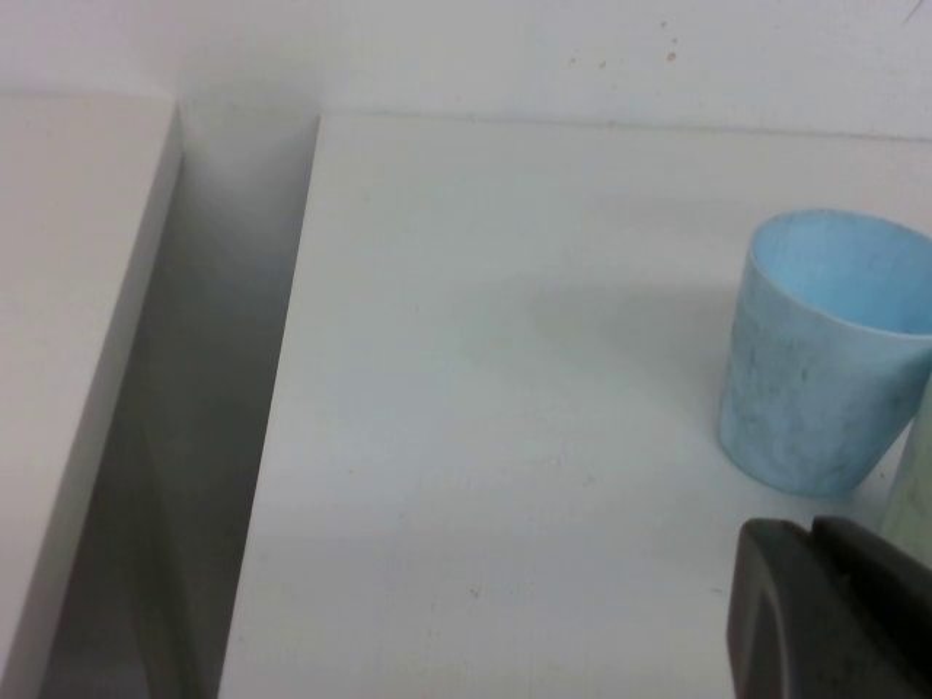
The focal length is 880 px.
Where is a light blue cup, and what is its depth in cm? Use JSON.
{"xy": [830, 364], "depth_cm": 29.9}
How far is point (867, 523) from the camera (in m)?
0.341
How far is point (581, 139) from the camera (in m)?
0.582
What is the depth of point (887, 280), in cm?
33.6
